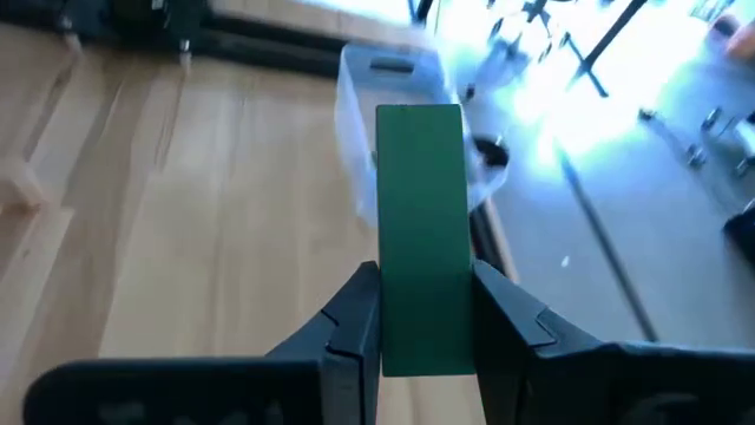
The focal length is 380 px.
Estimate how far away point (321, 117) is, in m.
0.454
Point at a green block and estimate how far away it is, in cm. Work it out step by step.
Position in the image: (426, 266)
Opposite edges: (421, 105), (428, 374)
Apparent span = sqrt((428 - 421)**2 + (374 - 105)**2) = 269 px
Physical span ~ 6.8 cm
Distance from the camera = focal length * physical span / apparent span = 380 * 6.8 / 269 = 9.6 cm
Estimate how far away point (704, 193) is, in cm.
241.8
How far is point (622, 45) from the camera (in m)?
3.427
